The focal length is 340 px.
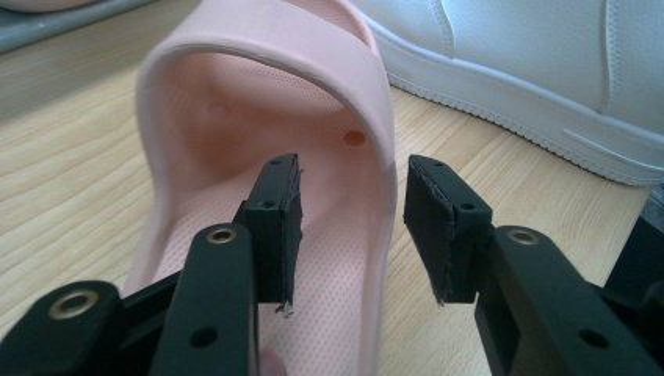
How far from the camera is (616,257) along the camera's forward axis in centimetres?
17.9

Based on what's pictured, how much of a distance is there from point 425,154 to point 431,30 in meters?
0.07

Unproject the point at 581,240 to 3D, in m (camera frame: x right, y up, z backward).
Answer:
(0.135, -0.029, -0.180)

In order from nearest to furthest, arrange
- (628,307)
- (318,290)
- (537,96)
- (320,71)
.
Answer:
(628,307), (320,71), (318,290), (537,96)

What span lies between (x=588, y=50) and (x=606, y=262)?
0.354ft

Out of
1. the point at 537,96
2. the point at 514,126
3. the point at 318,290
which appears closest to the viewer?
the point at 318,290

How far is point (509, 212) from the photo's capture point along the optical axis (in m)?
0.18

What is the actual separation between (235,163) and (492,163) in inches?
5.64

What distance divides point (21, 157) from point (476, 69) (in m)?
0.23

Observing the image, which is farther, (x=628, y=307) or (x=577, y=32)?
(x=577, y=32)

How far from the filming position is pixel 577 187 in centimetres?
19.9

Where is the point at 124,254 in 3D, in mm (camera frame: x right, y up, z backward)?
(-85, -28, -139)

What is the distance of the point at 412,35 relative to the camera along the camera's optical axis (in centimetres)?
18.7

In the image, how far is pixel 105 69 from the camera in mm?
184

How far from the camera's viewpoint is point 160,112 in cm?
11.1

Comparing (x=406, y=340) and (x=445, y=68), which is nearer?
(x=406, y=340)

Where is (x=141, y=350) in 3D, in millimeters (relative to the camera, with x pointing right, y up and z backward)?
(-35, -30, -62)

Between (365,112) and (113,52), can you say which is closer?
(365,112)

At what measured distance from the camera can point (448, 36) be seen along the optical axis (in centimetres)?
18.0

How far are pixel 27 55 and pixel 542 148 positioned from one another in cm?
29.8

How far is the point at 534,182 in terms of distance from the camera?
0.639 ft

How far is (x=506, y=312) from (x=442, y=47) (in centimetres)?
15.5

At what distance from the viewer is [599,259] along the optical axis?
17.6 cm
